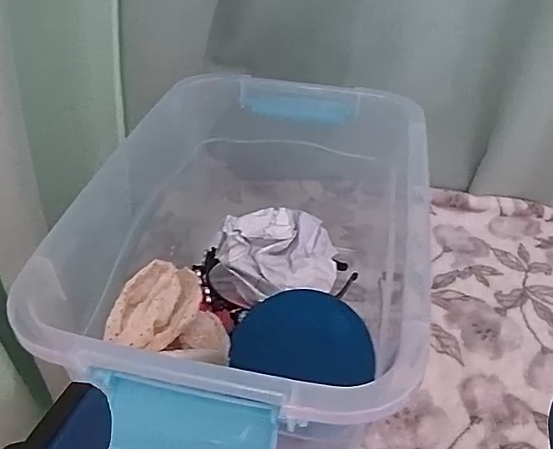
The depth at the point at (530, 271) is 48.7cm.
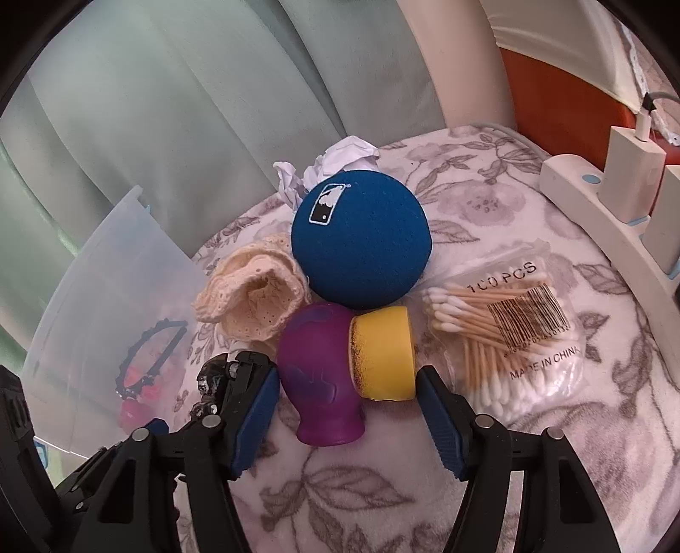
The depth at the point at (429, 163) is 23.4cm.
